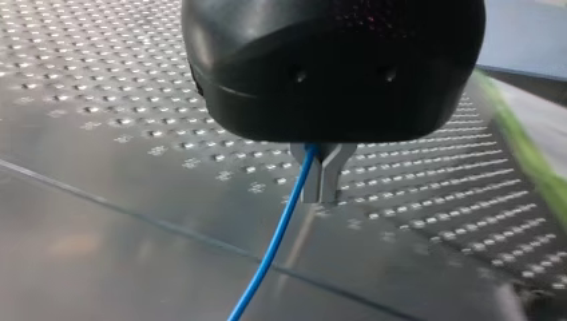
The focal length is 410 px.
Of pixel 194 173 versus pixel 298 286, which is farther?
pixel 194 173

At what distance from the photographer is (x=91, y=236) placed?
16.8cm

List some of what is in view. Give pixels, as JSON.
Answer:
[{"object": "blue cable", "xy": [278, 234]}]

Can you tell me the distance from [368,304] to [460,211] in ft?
0.447

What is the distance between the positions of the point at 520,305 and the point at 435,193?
10.2 cm

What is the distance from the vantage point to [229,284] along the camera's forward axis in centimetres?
17.0

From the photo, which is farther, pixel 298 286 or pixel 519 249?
pixel 519 249

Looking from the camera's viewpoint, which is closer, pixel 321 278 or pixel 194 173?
pixel 321 278

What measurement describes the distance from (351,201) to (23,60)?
0.763 feet

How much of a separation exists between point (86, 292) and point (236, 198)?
9.0cm

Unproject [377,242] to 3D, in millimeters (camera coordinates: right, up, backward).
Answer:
(50, -39, -227)

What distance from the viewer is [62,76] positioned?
26.6 centimetres

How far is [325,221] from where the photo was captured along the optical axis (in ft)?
0.746

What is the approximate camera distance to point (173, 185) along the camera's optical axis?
212 mm

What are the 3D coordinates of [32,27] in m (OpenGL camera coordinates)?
(-0.197, 0.113, -0.313)

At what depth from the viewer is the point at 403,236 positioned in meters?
0.240

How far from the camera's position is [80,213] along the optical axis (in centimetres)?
17.7

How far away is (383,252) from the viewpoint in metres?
0.222
